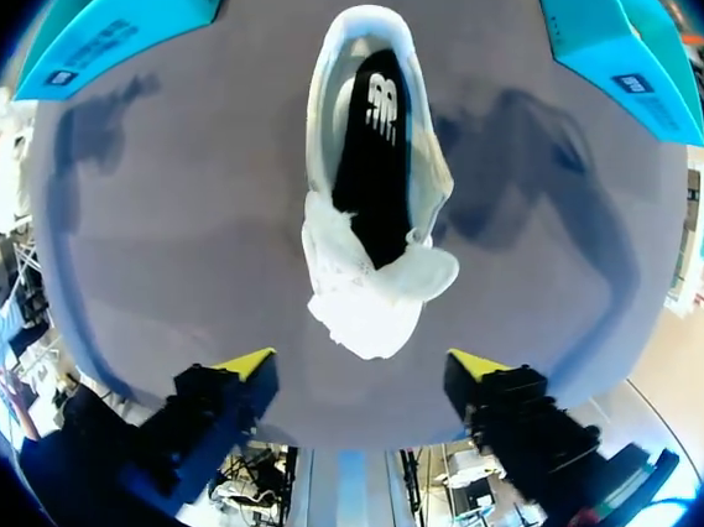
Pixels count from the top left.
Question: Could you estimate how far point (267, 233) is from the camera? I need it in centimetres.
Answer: 25.1 centimetres

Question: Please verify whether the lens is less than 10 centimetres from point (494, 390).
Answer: Yes

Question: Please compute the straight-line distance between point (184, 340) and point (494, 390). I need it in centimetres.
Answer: 37.2 centimetres

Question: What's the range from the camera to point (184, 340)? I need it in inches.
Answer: 11.9 inches

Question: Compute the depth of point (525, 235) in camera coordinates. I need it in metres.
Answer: 0.253 metres

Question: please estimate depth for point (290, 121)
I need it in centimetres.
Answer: 21.4 centimetres

